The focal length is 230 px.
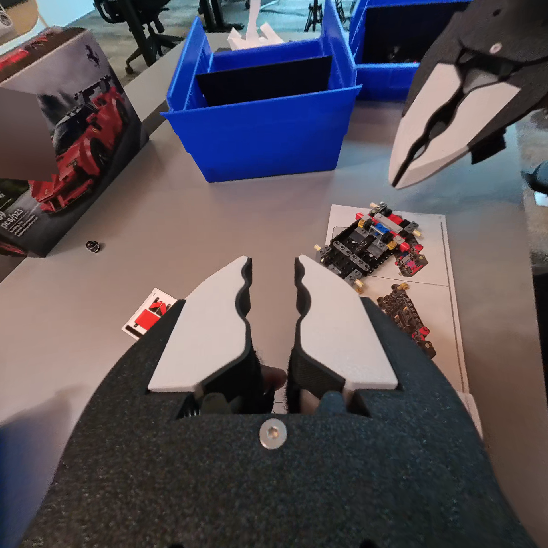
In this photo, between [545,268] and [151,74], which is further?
[545,268]

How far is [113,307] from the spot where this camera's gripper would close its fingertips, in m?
0.213

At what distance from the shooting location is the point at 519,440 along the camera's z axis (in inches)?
6.45

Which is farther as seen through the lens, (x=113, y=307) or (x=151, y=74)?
(x=151, y=74)

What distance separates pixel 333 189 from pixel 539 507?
0.318 m

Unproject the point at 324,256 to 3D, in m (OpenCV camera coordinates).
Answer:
(0.054, -0.019, 0.243)

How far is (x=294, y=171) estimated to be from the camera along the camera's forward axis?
323 millimetres

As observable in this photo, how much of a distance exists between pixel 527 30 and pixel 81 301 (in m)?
0.446

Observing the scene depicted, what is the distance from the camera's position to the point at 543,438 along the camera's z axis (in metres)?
0.163

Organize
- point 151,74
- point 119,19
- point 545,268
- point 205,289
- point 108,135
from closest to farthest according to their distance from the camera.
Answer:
point 205,289, point 108,135, point 151,74, point 545,268, point 119,19

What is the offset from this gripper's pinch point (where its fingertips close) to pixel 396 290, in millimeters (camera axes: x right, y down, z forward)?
(120, 25, 82)

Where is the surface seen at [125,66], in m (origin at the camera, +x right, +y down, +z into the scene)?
(-1.540, -2.149, 2.379)

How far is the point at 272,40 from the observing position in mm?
542

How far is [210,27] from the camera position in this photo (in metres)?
2.492

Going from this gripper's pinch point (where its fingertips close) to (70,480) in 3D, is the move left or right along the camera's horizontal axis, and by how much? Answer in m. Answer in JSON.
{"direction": "left", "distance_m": 0.041}

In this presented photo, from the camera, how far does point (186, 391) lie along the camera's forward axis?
0.063 metres

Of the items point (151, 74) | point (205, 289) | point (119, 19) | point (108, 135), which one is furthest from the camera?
point (119, 19)

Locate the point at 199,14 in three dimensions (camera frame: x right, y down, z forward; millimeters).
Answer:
(-931, -3242, 2877)

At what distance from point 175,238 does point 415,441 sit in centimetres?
30.1

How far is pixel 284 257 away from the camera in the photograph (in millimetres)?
262

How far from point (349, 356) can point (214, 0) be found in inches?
147.49

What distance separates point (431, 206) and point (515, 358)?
0.172 meters

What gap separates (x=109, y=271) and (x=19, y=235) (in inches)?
4.30

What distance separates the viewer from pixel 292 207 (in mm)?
297

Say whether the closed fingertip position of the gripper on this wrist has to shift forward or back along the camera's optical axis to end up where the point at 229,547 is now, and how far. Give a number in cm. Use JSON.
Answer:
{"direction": "back", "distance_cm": 10.8}

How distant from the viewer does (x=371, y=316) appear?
84mm
